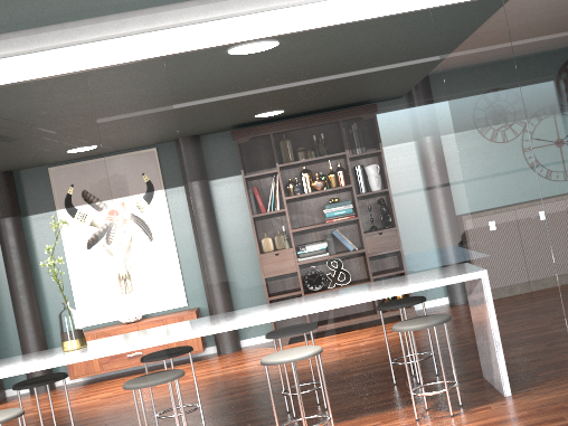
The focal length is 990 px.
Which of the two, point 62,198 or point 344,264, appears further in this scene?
point 62,198

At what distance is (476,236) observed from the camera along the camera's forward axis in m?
3.63

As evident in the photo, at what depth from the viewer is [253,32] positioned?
11.8 ft

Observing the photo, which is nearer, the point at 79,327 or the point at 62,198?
the point at 79,327

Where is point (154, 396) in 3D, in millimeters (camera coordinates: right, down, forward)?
(-460, 659, 3661)

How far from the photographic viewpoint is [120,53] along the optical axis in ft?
11.9

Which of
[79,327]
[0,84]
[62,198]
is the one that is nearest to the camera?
[0,84]

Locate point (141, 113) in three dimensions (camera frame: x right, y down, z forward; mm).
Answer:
(-510, -360, 3646)

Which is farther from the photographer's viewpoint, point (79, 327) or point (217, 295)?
point (79, 327)

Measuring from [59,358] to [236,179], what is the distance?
218 centimetres

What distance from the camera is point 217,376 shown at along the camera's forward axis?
3658 mm

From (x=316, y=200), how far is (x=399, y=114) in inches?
17.3

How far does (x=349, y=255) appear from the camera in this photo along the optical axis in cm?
364

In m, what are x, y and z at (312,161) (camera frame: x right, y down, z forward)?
(0.11, -0.19, 3.63)

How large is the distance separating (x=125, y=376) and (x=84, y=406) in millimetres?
1181

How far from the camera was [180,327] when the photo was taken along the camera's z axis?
3656 mm

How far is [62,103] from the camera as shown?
552 cm

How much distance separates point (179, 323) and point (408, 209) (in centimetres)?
93

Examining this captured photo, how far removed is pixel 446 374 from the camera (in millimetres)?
3641

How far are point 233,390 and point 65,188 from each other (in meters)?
6.16

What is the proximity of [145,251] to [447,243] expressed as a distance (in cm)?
110

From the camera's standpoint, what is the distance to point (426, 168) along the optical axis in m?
3.63

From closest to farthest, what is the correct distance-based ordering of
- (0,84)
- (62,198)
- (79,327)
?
(0,84)
(79,327)
(62,198)
